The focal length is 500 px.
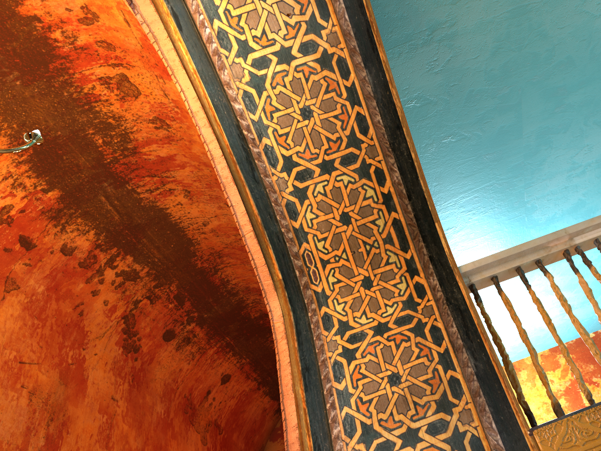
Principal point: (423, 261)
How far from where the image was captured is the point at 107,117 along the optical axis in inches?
157

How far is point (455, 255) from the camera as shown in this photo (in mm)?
5202

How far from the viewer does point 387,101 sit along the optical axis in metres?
3.13

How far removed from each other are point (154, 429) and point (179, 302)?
1298 millimetres

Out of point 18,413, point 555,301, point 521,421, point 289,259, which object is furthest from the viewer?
point 555,301

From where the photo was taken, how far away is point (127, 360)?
4.91m

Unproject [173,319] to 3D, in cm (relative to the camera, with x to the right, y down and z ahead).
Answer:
(-267, 63, 541)

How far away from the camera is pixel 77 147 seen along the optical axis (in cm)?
403

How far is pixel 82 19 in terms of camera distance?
11.2ft

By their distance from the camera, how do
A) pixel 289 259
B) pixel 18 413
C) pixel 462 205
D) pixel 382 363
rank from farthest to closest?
pixel 462 205 → pixel 18 413 → pixel 289 259 → pixel 382 363

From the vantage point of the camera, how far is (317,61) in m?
3.00

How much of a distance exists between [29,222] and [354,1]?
10.2ft

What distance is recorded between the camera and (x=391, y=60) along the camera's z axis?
3.49m

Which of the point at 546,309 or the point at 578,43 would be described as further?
the point at 546,309

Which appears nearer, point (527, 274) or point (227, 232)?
point (227, 232)

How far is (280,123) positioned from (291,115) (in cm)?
8

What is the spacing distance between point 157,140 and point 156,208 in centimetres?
76

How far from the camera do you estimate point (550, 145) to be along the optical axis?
4486 millimetres

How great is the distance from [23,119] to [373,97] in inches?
107

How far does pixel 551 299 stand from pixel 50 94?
17.9ft

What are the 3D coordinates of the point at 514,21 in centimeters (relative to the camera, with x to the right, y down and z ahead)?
(63, -170, 355)

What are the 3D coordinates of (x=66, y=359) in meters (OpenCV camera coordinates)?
(-2.92, 0.81, 4.13)

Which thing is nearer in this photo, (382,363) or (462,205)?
(382,363)
